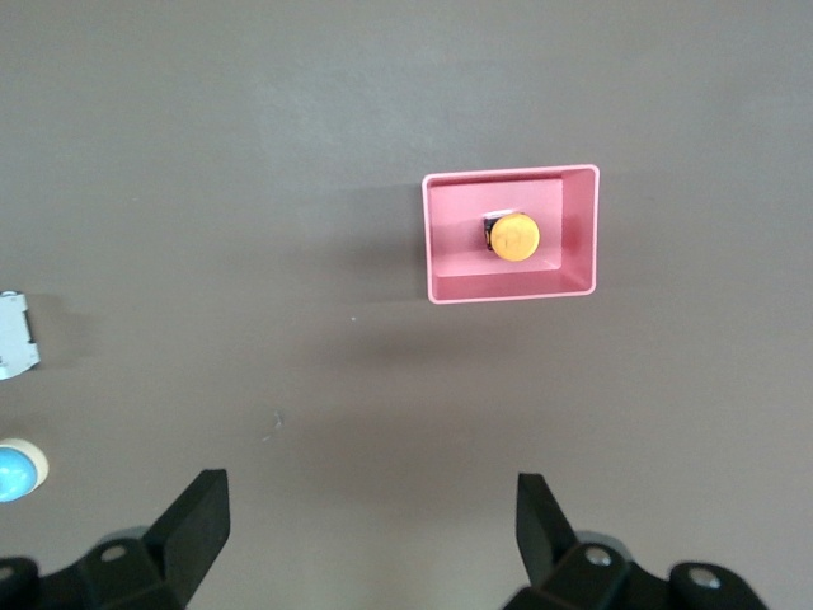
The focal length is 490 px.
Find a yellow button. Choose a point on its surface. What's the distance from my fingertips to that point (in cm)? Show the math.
Where the fingertips would meet: pixel (377, 486), depth ≈ 16.4 cm
Yellow button: pixel (515, 234), depth ≈ 39.7 cm
Forward = object depth − fingertip depth = 39.7 − 16.4 = 23.3 cm
Right of the fingertips ≈ 9.6 cm
Down from the fingertips ≈ -11.8 cm
Straight-line distance = √(forward² + right² + down²) = √(23.3² + 9.6² + (-11.8)²) = 27.8 cm
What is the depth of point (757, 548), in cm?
57.9
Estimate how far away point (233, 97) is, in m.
0.445
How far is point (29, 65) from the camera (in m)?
0.436
